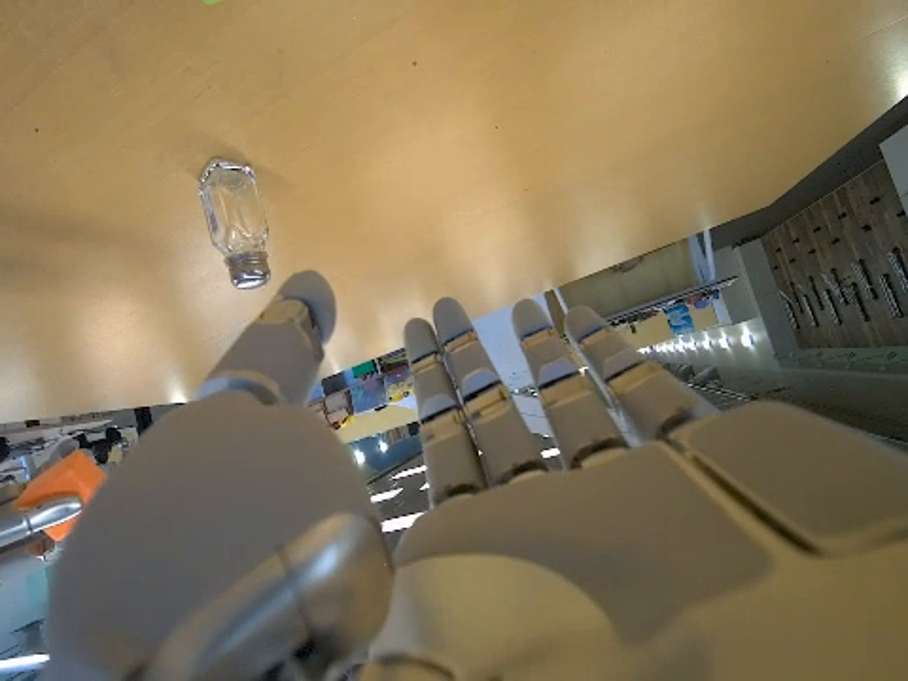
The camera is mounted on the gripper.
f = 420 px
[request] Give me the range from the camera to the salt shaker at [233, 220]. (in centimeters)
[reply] 35.6 cm.
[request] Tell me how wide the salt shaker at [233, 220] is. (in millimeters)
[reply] 48 mm.
